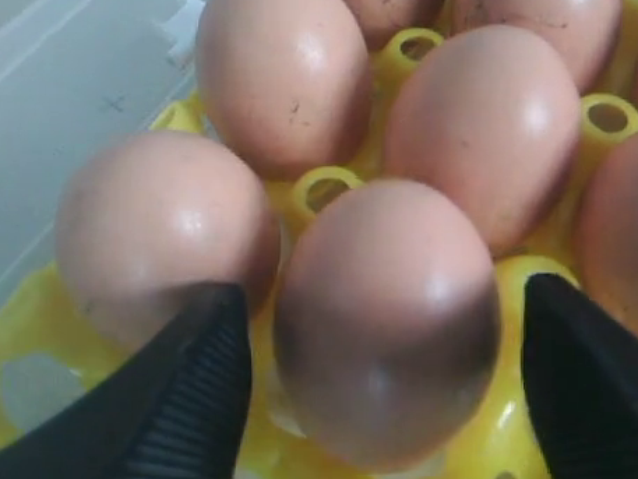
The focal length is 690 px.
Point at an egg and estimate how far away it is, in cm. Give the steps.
Position in the image: (387, 309)
Edge pixels: (386, 179), (386, 471)
Size in pixels = 471 - 179 = 292 px
True size ≈ 4.6 cm
Distance from the camera = focal length * true size / size in pixels = 690 * 4.6 / 292 = 10.9 cm
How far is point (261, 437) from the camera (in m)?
0.121
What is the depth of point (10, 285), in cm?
18.7
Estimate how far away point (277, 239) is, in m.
0.136
